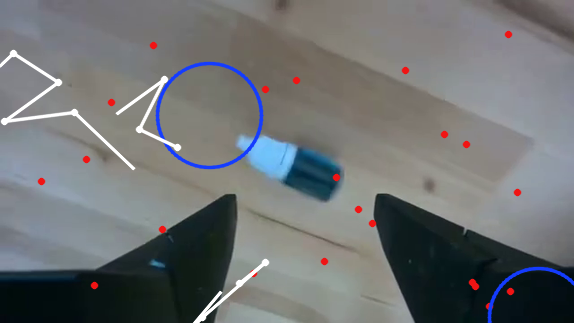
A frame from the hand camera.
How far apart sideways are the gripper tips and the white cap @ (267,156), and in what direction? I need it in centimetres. 1.9 centimeters to the left
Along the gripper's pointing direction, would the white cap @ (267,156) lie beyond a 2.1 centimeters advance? yes
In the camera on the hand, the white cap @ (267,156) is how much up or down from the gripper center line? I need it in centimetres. 1.0 centimeters up
